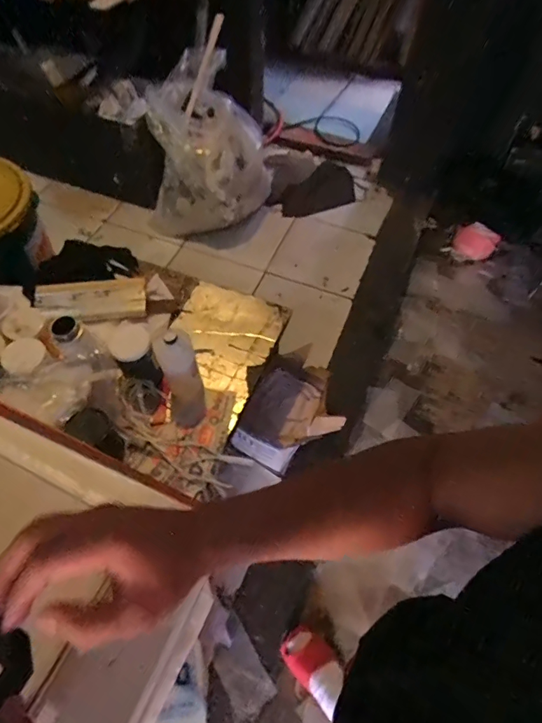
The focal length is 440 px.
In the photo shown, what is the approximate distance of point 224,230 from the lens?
1.989 m

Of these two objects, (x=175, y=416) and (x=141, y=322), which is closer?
(x=175, y=416)

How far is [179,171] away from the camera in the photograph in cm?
177.8

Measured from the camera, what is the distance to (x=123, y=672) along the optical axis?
44.4 centimetres

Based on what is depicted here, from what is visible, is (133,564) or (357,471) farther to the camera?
(357,471)

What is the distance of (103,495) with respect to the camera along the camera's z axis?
17.45 inches

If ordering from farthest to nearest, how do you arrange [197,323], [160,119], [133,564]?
[160,119] → [197,323] → [133,564]

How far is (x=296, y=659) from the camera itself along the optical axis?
1249 mm

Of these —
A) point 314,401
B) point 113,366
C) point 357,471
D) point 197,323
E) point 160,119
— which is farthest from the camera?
point 160,119

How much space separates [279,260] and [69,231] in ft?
3.311

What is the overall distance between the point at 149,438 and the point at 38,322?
393 mm

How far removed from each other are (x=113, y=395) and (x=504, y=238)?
2002mm

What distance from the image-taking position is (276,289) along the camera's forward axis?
6.553ft

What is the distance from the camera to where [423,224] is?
7.366 ft

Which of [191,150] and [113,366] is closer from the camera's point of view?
[113,366]

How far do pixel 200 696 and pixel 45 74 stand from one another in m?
2.249

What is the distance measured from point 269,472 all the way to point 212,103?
135.6cm

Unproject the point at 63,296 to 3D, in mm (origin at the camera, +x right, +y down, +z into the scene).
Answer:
(-596, -185, 1271)

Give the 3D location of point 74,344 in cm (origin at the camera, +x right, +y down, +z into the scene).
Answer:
(-44.5, -3.8, 100.5)

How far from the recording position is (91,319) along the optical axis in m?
1.313

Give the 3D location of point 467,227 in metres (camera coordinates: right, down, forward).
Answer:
(0.968, -0.661, 2.186)

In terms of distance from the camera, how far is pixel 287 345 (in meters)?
1.880

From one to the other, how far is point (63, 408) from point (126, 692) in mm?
642
